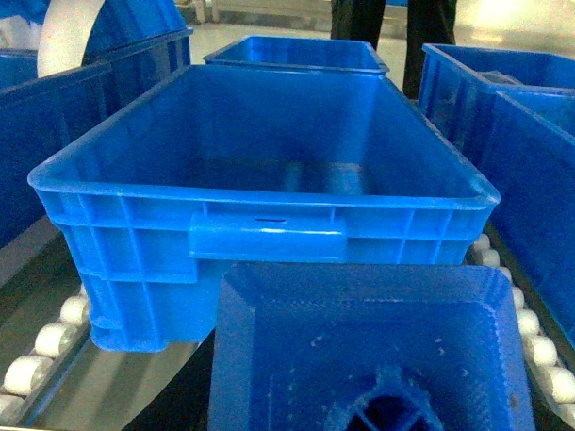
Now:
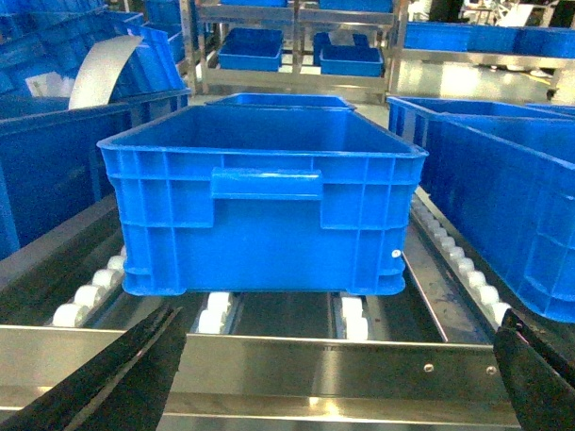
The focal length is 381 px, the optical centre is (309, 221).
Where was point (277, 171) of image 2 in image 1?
[282, 223]
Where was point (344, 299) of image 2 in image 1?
hidden
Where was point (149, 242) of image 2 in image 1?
[115, 297]
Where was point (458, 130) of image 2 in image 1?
[516, 113]
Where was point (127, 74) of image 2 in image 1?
[109, 19]
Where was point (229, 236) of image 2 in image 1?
[219, 291]
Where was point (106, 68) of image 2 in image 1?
[77, 18]
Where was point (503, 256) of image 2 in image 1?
[569, 303]
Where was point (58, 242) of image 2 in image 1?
[20, 260]
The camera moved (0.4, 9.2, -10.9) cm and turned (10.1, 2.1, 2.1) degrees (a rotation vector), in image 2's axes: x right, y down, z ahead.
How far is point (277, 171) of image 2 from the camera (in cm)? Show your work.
In image 1: (282, 223)
Lens distortion: small
With the camera's turn undone = (282, 223) rotated by (-10.1, -2.1, -2.1) degrees = (269, 292)
Parallax in y = 292 − 171 = 121 px
Pixels from centre = 292 − 221 = 71 px
Depth = (focal length × move down − pixels from centre × move ahead) / parallax = (381 × 9.2 − 71 × (-10.9)) / 121 = (3505.2 − (-773.9)) / 121 = 4279.1 / 121 = 35.4 cm
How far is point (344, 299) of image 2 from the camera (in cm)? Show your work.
In image 1: hidden, so can't triangulate
Depth ≈ 42.3 cm
